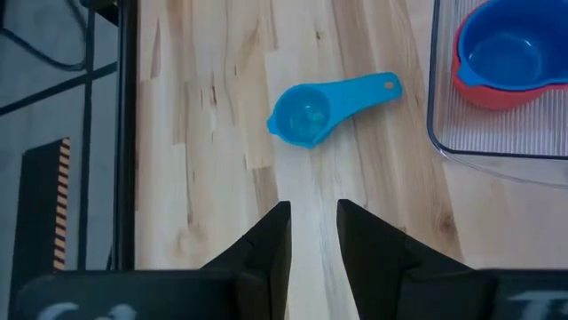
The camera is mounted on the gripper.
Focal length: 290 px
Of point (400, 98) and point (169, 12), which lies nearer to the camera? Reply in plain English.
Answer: In the depth comparison of point (400, 98) and point (169, 12), the closer one is point (400, 98).
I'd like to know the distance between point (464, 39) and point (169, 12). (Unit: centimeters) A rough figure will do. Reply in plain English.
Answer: Between point (464, 39) and point (169, 12), the distance is 43 centimetres.
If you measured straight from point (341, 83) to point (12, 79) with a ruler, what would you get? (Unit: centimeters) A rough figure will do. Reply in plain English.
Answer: The distance separating point (341, 83) and point (12, 79) is roughly 296 centimetres.
